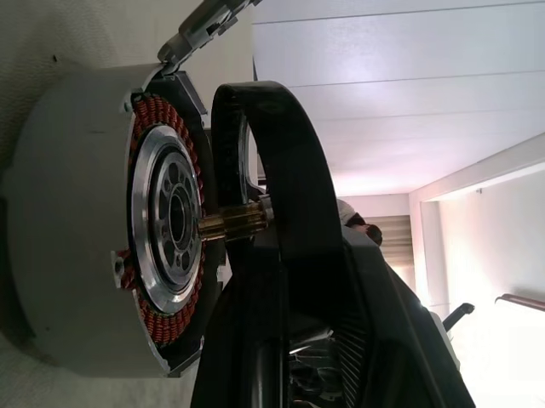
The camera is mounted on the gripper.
> The spot at pixel (x=113, y=148) and the spot at pixel (x=375, y=275): distance?
1. 3.8 centimeters
2. 6.0 centimeters
3. 1.5 centimeters
4. 2.4 centimeters
2
> The spot at pixel (x=347, y=57) and the spot at pixel (x=341, y=48): distance?
1. 3.1 centimeters
2. 6.1 centimeters
3. 12.0 centimeters
4. 23.3 centimeters
2
> The spot at pixel (x=391, y=32) and the spot at pixel (x=43, y=107): distance?
1. 65.2 centimeters
2. 108.6 centimeters
2
> Less than 3.5 centimeters between the lens and the spot at pixel (x=113, y=148)?
1. No
2. Yes
1
> What's the distance from my viewpoint to the spot at pixel (x=341, y=48)?
1. 27.3 centimeters
2. 53.1 centimeters
3. 201.1 centimeters
4. 103.3 centimeters
4
> Tell me how far into the scene the spot at pixel (x=284, y=154) sits, measured from the camera.
1. 3.0 centimeters
2. 2.0 centimeters
3. 6.9 centimeters
4. 4.6 centimeters
3
> distance camera the spot at pixel (x=375, y=275)
1. 6.3 centimeters
2. 13.5 centimeters
1
> what is distance of the spot at pixel (x=347, y=57) to the camera
1. 32.3 centimeters
2. 199.1 centimeters
3. 108.6 centimeters
4. 59.3 centimeters
3
